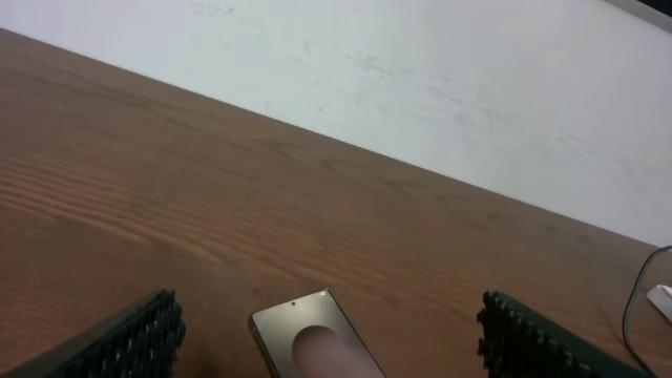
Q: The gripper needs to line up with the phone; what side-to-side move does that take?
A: 21 mm to the left
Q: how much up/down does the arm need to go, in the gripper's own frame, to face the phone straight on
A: 148 mm down
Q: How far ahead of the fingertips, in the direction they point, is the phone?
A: 110 mm
